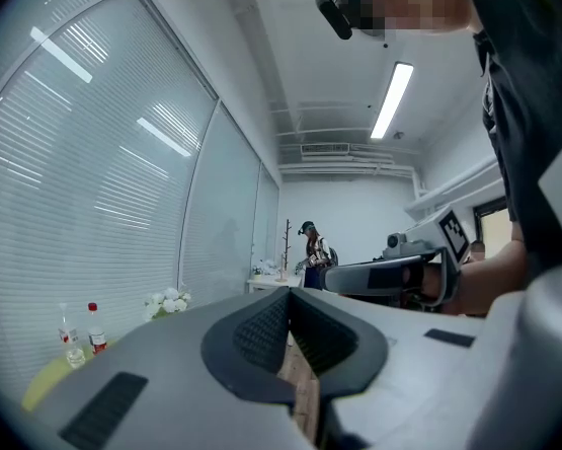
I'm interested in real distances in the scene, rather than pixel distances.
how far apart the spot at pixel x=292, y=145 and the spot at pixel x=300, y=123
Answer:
0.57 metres
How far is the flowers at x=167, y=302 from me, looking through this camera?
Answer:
Maybe 0.37 metres.
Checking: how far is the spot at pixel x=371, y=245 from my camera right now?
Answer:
About 2.84 metres.
